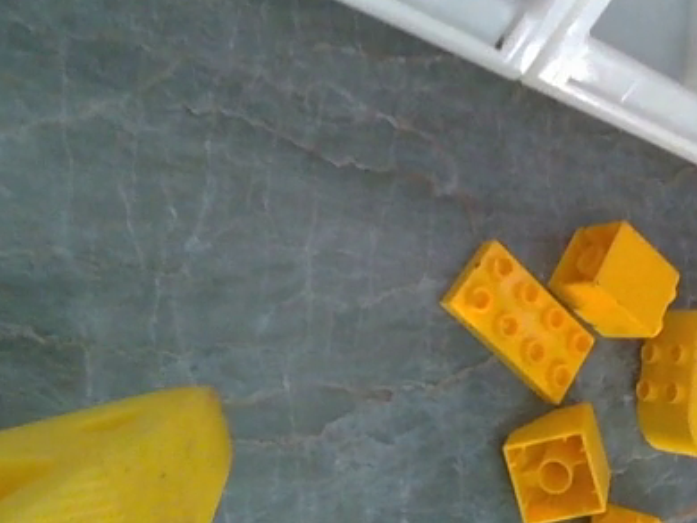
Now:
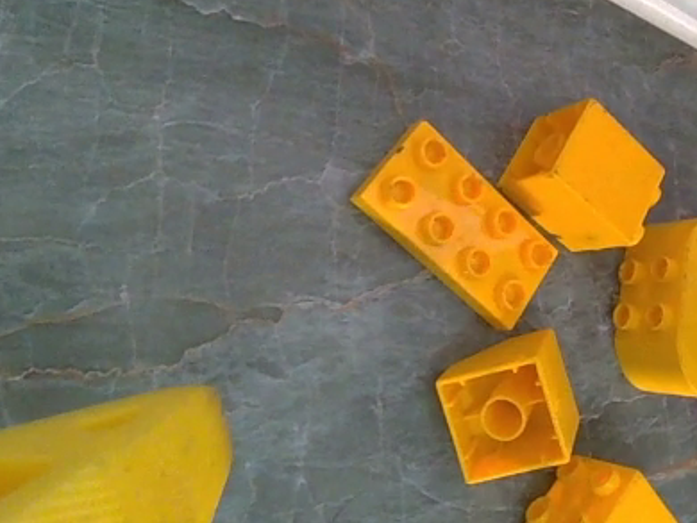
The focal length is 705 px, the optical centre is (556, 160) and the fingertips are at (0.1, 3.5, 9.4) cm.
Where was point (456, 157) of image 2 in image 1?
[519, 269]
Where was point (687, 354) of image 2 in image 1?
[696, 424]
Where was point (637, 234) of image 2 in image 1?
[657, 328]
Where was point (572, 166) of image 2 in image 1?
[609, 278]
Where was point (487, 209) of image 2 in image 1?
[542, 309]
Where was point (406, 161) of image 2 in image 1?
[483, 274]
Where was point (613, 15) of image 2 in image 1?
[638, 137]
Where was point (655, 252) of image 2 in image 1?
[670, 339]
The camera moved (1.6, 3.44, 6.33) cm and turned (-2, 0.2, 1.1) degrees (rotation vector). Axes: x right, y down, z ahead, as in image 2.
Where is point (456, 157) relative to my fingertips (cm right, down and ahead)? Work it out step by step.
Same point in image 1: (519, 269)
Lens distortion: small
Without the rotation = (519, 269) rotated by (2, -0.2, -1.1) degrees = (519, 245)
Disparity in y = 245 - 157 = 88 px
Pixels from centre = 245 - 160 = 85 px
Depth = (focal length × move down - pixels from centre × move ahead) / disparity = (705 × 3.44 - 85 × 6.33) / 88 = (2425.2 - 538.05) / 88 = 1887.15 / 88 = 21.4 cm
Right of the camera = (x - centre x) × depth / focal length = (456 - 556) × 21.4 / 705 = -3.0 cm
Down from the camera = (y - centre y) × depth / focal length = (157 - 160) × 21.4 / 705 = -0.1 cm
From the fingertips = (right, down, depth) - fingertips = (-3.0, -0.1, 21.4) - (0.1, 3.5, 9.4) = (-3.1, -3.6, 12.0) cm
Between the fingers? no
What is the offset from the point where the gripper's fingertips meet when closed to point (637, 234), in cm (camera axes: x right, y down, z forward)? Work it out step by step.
Same point in image 1: (657, 328)
Lens distortion: small
Without the rotation = (657, 328) rotated by (2, -0.2, -1.1) degrees = (657, 300)
Disparity in y = 300 - 234 = 66 px
Pixels from centre = 300 - 160 = 140 px
Depth = (focal length × move down - pixels from centre × move ahead) / disparity = (705 × 3.44 - 140 × 6.33) / 66 = (2425.2 - 886.2) / 66 = 1539 / 66 = 23.3 cm
Right of the camera = (x - centre x) × depth / focal length = (637 - 556) × 23.3 / 705 = 2.7 cm
Down from the camera = (y - centre y) × depth / focal length = (234 - 160) × 23.3 / 705 = 2.4 cm
From the fingertips = (right, down, depth) - fingertips = (2.7, 2.4, 23.3) - (0.1, 3.5, 9.4) = (2.6, -1.1, 13.9) cm
Between the fingers? no
